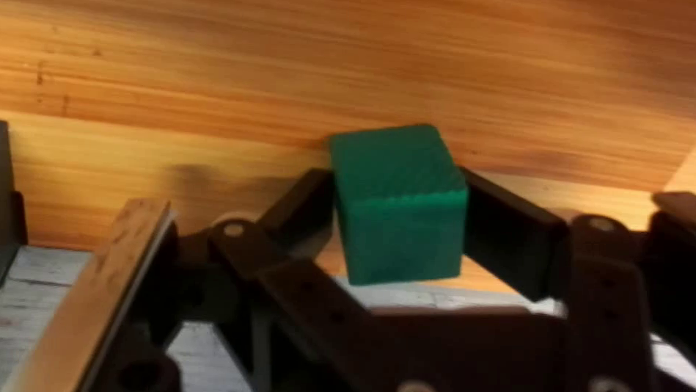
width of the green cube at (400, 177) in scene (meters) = 0.032
